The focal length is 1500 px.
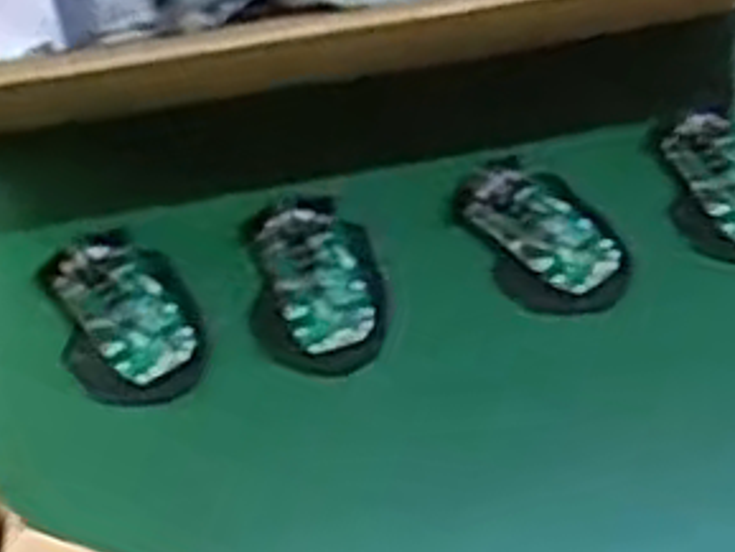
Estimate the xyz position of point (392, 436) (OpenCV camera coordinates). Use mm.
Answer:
(14, 85, 802)

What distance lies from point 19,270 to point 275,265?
0.461ft

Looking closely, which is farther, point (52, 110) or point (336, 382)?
point (52, 110)

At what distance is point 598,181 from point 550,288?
0.07 metres

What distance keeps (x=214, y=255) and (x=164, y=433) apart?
10.9 cm

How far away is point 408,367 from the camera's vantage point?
814 mm

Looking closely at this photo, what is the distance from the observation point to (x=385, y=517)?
0.78 meters

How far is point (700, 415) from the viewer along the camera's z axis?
0.78 m

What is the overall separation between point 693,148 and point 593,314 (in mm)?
120

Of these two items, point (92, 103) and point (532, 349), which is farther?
point (92, 103)

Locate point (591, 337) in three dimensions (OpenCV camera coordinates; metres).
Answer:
(0.122, 0.034, 0.814)

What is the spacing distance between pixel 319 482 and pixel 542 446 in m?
0.12

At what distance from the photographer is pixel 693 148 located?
2.806 feet

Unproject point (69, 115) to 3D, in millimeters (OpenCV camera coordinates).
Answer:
(-179, -98, 934)

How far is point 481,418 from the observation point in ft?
2.64

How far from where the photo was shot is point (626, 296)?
820 millimetres

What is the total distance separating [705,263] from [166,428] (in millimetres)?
306

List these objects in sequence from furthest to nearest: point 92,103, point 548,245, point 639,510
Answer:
point 92,103, point 548,245, point 639,510

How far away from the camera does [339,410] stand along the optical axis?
0.81 m

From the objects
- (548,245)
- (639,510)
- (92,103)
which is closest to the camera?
(639,510)

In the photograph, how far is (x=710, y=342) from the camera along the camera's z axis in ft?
2.62

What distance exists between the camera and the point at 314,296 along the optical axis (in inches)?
32.77

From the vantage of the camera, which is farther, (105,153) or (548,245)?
(105,153)
